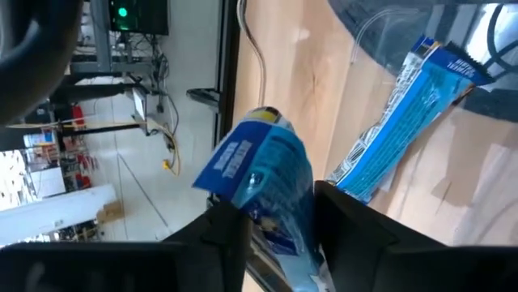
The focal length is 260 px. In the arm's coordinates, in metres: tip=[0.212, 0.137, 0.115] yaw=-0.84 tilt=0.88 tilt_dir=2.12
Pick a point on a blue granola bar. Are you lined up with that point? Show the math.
Blue granola bar: at (263, 174)
Going straight down, the gripper lands at: (402, 153)
Offset right in the image ≈ 0.020 m, ignoring height (the point only appears left of the landing spot because of the viewpoint)
Offset up in the image ≈ 0.019 m, ignoring height (the point only appears below the landing spot because of the viewpoint)
Image right, in the arm's axes = (cos(yaw), sin(yaw)) = (cos(-0.84), sin(-0.84)) = (0.667, -0.745)
Image up, in the arm's axes = (-sin(yaw), cos(yaw)) = (0.745, 0.667)
Move = offset right · image right + offset up · image up = 0.020 · (0.667, -0.745) + 0.019 · (0.745, 0.667) = (0.027, -0.002) m
New position = tip + move = (0.212, 0.137) + (0.027, -0.002) = (0.239, 0.135) m
Distance to move = √(0.027² + (-0.002)²) = 0.027 m
Lined up (within 0.02 m)? 0.027 ≥ 0.02, so no
